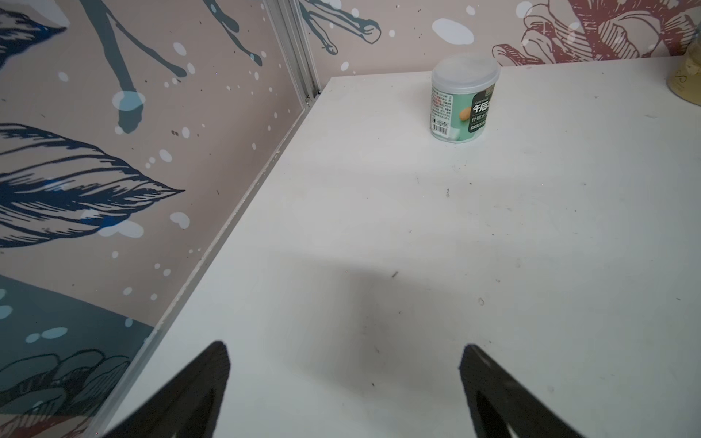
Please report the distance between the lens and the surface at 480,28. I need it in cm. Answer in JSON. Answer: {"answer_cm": 37.0}
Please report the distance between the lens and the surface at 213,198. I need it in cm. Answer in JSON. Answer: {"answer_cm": 35.9}
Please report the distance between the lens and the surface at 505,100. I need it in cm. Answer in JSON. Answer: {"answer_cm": 33.3}
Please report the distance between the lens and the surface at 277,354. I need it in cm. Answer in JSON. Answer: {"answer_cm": 20.8}
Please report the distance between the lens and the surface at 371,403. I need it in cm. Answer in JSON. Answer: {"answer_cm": 17.5}
